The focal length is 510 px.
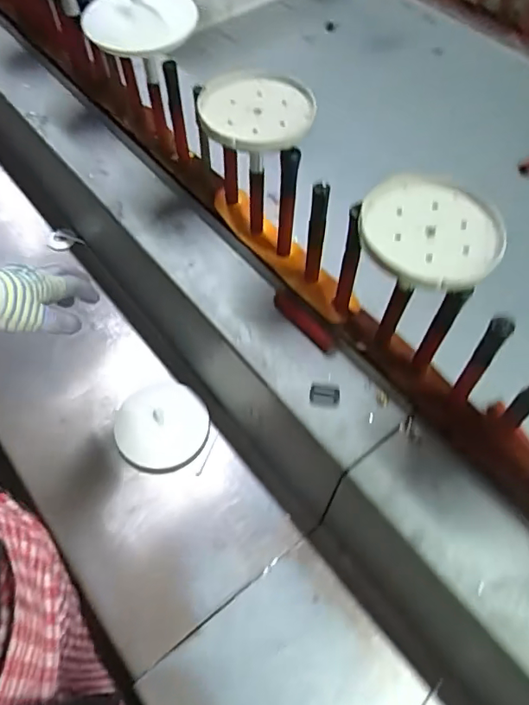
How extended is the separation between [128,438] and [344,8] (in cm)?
83.4

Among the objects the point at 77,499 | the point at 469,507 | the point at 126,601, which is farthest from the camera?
the point at 77,499

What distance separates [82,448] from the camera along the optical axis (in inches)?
28.02

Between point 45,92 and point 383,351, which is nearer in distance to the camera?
point 383,351

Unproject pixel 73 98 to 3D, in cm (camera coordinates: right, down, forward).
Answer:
(-30.4, -40.3, 81.5)

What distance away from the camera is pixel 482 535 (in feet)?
1.50

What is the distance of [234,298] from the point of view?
1.980 feet

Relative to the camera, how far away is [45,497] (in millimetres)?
684

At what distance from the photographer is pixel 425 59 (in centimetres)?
86.6

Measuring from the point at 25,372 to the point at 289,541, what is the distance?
0.47 meters

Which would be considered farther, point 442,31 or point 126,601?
point 442,31

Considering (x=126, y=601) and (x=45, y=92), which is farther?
(x=45, y=92)

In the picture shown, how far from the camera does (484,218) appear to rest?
1.327 ft

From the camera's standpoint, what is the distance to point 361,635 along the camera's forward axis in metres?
0.58

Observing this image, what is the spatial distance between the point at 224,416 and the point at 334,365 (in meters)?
0.22

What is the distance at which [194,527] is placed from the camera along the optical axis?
0.64 metres

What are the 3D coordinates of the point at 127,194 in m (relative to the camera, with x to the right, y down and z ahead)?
(-0.186, -0.215, 0.698)

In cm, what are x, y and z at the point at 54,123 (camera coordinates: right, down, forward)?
(-31.9, -34.7, 77.7)

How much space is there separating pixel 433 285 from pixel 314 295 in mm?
218

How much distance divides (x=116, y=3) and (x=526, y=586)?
0.69 meters

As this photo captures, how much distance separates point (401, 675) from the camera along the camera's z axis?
558mm

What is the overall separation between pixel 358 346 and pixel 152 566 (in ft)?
1.18

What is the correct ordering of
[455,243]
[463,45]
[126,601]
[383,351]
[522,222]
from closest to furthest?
[455,243] < [383,351] < [126,601] < [522,222] < [463,45]
